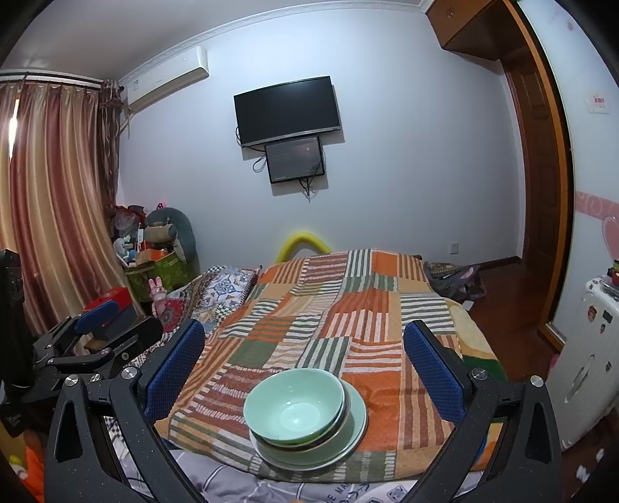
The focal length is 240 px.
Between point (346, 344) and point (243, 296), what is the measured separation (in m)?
0.625

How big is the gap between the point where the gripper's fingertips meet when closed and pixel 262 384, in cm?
28.1

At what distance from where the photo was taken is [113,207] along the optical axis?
1636 mm

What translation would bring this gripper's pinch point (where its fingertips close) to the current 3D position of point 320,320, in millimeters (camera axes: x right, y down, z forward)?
(48, 135, 503)

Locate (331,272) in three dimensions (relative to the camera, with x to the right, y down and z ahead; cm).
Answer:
(11.8, 6.1, 98.9)

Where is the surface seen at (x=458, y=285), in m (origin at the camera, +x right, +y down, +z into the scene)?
(1.078, 0.194, 1.397)

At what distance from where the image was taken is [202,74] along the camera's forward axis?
1422 millimetres

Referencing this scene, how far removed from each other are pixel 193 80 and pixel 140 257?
152.4 centimetres

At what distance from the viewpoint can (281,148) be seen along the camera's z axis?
155.1 cm

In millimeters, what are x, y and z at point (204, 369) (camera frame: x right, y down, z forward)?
(-263, 302, 554)

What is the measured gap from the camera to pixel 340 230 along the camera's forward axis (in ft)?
5.852

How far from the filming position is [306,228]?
1.801m

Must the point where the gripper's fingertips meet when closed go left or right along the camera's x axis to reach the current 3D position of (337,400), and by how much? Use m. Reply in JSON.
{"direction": "right", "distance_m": 0.047}

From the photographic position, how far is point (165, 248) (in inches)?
68.06

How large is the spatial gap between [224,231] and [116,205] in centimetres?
112.2

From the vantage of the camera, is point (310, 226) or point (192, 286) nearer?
point (192, 286)

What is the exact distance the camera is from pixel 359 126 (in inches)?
59.61

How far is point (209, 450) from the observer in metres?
0.291

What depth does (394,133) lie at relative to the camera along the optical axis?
1.503 m

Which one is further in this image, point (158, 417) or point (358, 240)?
point (358, 240)

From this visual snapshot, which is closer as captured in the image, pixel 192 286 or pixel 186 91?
pixel 192 286

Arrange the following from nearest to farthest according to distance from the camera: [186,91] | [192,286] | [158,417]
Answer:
[158,417] < [192,286] < [186,91]

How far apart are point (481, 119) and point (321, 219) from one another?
1690 millimetres

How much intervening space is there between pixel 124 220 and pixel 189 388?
1.875m

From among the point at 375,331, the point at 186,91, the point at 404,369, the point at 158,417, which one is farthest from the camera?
the point at 186,91

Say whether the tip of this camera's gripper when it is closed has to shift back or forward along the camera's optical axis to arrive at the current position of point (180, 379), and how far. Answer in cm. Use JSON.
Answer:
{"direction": "back", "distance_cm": 4.2}

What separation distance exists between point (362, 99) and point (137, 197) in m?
2.127
